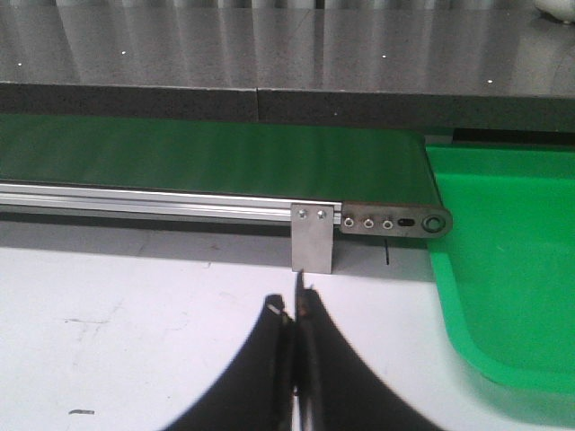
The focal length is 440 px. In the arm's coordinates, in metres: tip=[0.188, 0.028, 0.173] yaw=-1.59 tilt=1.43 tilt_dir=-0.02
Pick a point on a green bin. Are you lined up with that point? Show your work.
Green bin: at (504, 269)
Spot straight below the gripper: below the picture
Error right in the picture ≈ 0.176 m
Error up in the picture ≈ 0.217 m
Picture right, in the arm's axes = (cos(yaw), sin(yaw)) = (cos(-1.59), sin(-1.59)) = (-0.019, -1.000)
Picture up, in the arm's axes = (-sin(yaw), cos(yaw)) = (1.000, -0.019)
Move = error right · picture right + error up · picture up = 0.176 · (-0.019, -1.000) + 0.217 · (1.000, -0.019) = (0.214, -0.180) m
Target = tip + move = (0.188, 0.028) + (0.214, -0.180) = (0.402, -0.152) m
Distance to move = √(0.214² + (-0.180)²) = 0.280 m
Lined up (within 0.02 m)? 0.280 ≥ 0.02, so no
